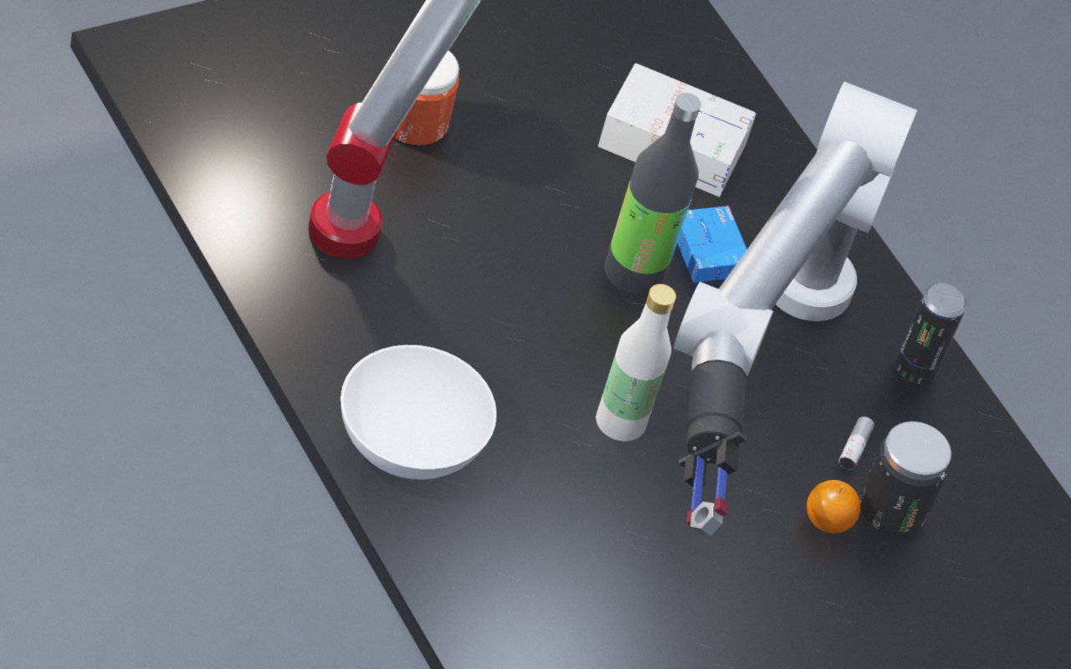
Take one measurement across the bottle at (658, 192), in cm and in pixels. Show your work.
True size: about 7.4 cm
Opposite edges: (629, 183), (689, 202)
Size in pixels = sqrt((689 - 629)^2 + (202 - 183)^2) = 63 px
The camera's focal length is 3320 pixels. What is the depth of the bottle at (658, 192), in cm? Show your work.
Distance = focal length * true size / size in pixels = 3320 * 7.4 / 63 = 390.0 cm
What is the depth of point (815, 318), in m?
4.04
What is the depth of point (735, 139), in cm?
413.2
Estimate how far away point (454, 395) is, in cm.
382.9
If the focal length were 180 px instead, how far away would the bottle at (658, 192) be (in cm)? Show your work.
Distance = focal length * true size / size in pixels = 180 * 7.4 / 63 = 21.1 cm
